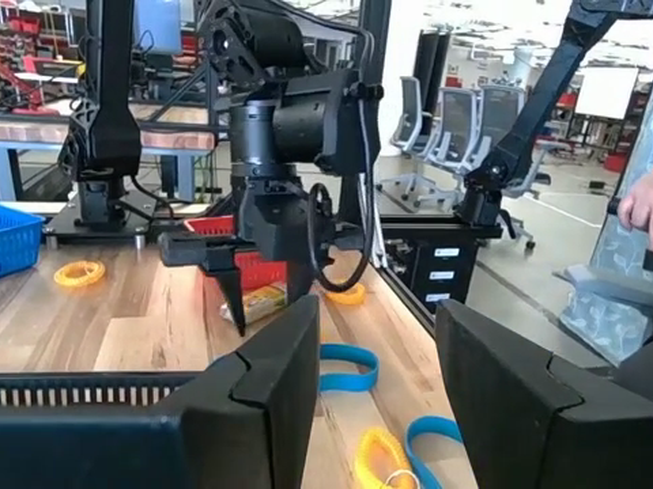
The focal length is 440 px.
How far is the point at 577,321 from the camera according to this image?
2.276 metres

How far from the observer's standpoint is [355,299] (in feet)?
1.663

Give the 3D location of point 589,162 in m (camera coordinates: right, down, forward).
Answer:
(2.476, -0.774, 4.051)

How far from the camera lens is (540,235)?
3.611 meters

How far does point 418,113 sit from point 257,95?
352.5 cm

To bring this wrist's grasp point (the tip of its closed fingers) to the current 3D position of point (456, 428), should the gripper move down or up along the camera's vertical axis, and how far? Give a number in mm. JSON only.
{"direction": "down", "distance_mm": 117}

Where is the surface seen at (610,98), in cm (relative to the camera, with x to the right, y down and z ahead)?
(235.9, -121.6, 357.3)

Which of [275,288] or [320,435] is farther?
[275,288]

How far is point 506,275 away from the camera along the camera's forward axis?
2.786 metres

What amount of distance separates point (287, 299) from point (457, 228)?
1.351 feet

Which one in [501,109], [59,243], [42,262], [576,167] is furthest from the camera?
[576,167]

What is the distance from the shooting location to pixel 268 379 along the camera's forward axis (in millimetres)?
67

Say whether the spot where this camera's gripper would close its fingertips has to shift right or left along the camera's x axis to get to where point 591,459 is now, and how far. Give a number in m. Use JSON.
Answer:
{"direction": "right", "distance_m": 0.018}

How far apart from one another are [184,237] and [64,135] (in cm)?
130.7

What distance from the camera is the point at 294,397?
0.073 meters

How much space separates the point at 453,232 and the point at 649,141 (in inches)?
71.63

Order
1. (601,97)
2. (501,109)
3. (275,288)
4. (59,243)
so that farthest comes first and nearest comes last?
(601,97) → (501,109) → (59,243) → (275,288)

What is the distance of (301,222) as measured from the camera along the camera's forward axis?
13.43 inches

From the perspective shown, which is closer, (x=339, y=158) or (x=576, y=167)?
(x=339, y=158)

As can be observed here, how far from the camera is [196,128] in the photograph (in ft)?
5.258

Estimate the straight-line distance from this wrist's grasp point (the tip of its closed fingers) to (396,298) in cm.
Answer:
42.9

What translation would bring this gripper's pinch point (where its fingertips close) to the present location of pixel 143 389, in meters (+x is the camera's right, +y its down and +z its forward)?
(-0.129, 0.072, 0.172)

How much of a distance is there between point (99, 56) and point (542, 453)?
0.594 m

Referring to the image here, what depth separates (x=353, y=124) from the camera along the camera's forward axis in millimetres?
324

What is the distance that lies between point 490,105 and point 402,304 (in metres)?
3.156

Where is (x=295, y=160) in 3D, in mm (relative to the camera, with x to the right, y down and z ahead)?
(-24, -67, 356)

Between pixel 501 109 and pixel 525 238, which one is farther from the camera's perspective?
pixel 525 238
